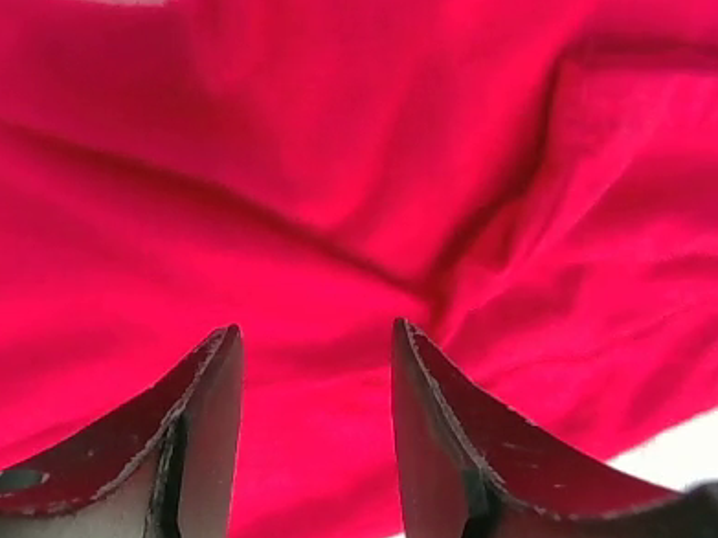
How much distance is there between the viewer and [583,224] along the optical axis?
195 mm

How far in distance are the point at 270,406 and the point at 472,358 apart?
6.0 cm

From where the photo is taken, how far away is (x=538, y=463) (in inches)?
3.15

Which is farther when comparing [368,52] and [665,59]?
[665,59]

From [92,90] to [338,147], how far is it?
0.06m

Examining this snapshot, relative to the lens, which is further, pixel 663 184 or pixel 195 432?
pixel 663 184

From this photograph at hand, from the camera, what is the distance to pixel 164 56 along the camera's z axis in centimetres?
14.8

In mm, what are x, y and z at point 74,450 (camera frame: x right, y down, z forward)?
(-33, 21, 82)

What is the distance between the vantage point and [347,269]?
0.19m

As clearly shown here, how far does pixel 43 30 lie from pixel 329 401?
0.13 m

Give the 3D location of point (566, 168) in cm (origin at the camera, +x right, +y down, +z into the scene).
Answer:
(5.2, -2.6, 18.4)

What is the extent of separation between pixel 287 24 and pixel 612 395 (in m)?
0.18

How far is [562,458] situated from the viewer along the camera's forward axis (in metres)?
0.08

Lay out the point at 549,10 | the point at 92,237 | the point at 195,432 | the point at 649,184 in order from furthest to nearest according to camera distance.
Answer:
the point at 649,184, the point at 549,10, the point at 92,237, the point at 195,432

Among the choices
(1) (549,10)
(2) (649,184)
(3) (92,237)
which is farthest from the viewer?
(2) (649,184)

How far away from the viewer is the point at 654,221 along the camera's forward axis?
19.5 centimetres

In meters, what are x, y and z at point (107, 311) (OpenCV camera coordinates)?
(-0.060, 0.010, 0.168)

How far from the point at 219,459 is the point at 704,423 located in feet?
0.88

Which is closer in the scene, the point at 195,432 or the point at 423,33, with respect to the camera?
the point at 195,432

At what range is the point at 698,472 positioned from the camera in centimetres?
33.7

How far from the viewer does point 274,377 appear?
0.653ft

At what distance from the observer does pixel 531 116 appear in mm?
191
